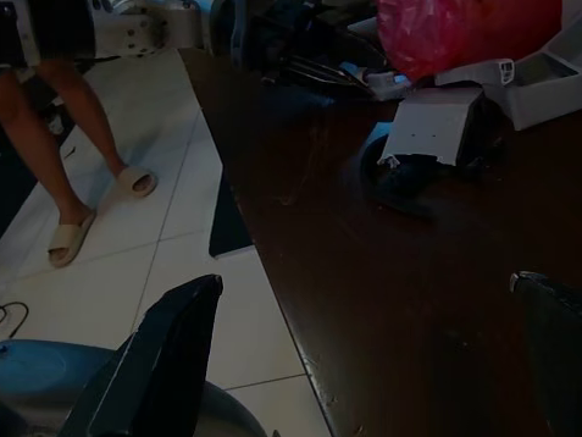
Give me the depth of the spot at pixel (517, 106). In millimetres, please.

295 millimetres

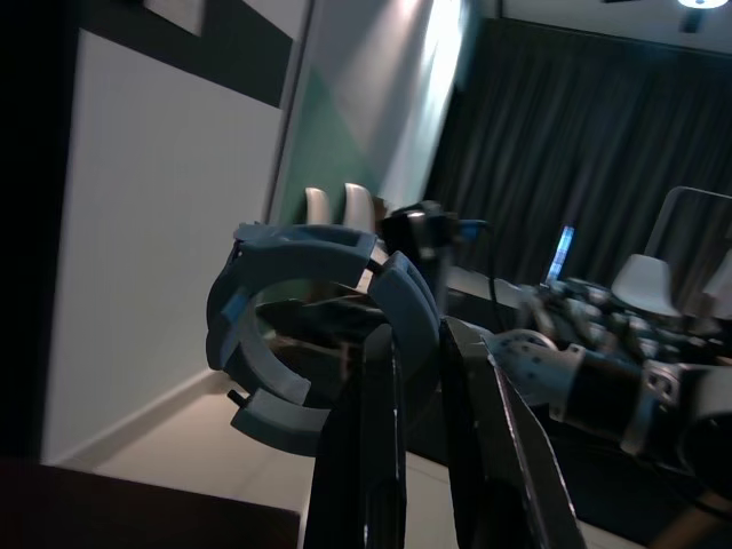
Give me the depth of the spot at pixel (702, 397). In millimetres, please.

281 millimetres

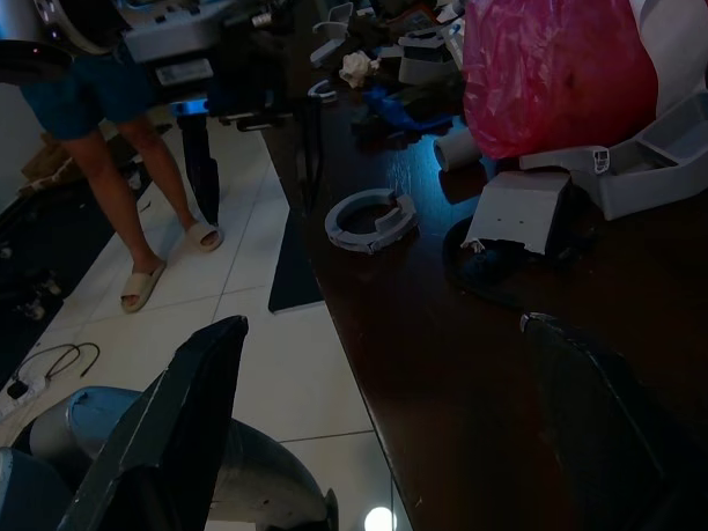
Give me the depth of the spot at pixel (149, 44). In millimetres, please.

256 millimetres

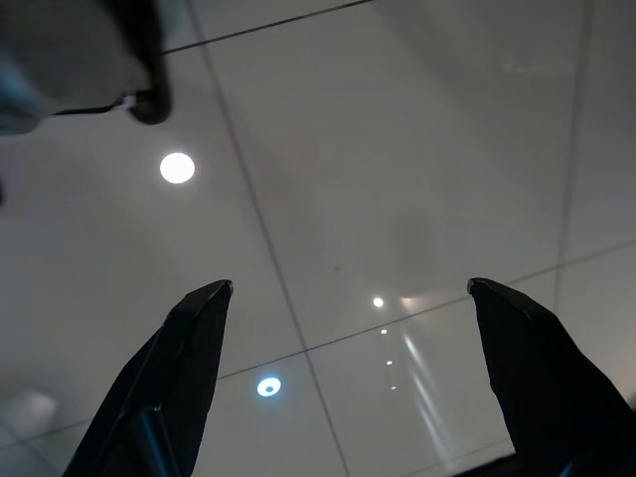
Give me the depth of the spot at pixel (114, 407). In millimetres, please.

66 millimetres

